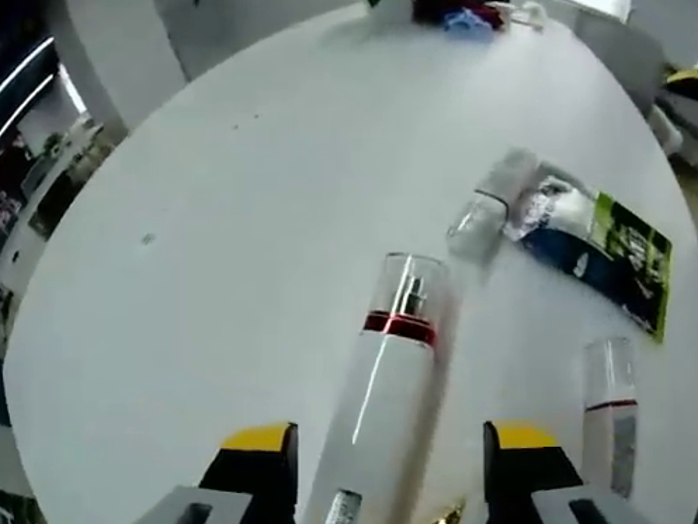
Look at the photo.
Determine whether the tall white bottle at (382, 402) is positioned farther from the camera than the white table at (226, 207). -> nope
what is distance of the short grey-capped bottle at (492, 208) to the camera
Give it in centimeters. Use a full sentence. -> The short grey-capped bottle at (492, 208) has a depth from the camera of 18.2cm.
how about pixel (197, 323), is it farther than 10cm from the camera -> yep
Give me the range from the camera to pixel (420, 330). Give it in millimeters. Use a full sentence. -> The camera is separated from pixel (420, 330) by 141mm.
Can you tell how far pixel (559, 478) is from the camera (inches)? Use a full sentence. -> From the lens, pixel (559, 478) is about 2.0in away.
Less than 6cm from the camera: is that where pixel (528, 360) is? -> nope
